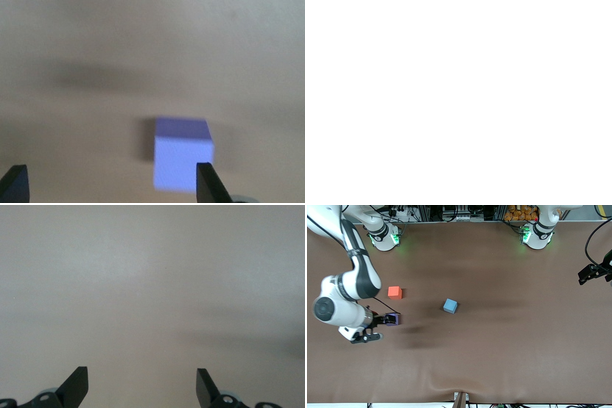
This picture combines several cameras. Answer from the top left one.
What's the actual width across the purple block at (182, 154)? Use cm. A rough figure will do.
around 6cm
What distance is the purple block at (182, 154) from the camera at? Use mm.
around 300mm
